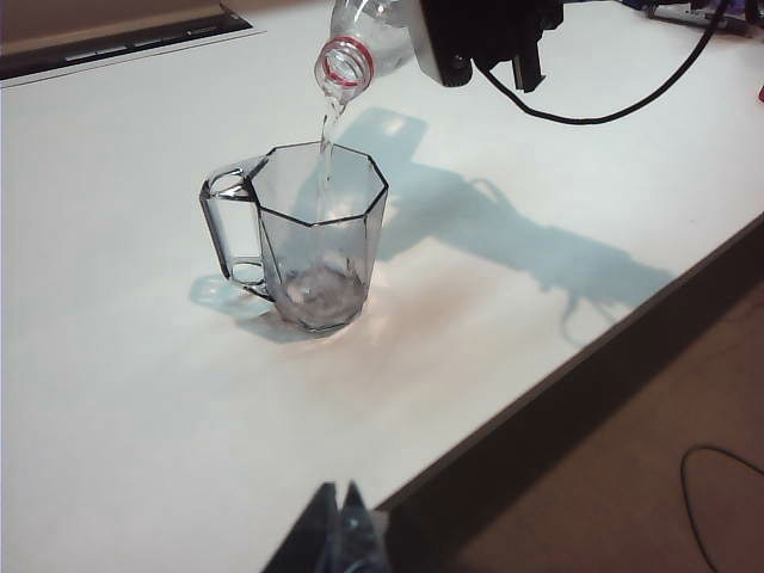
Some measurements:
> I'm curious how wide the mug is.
105 millimeters
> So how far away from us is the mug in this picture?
309 millimeters
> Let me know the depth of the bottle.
301 millimeters
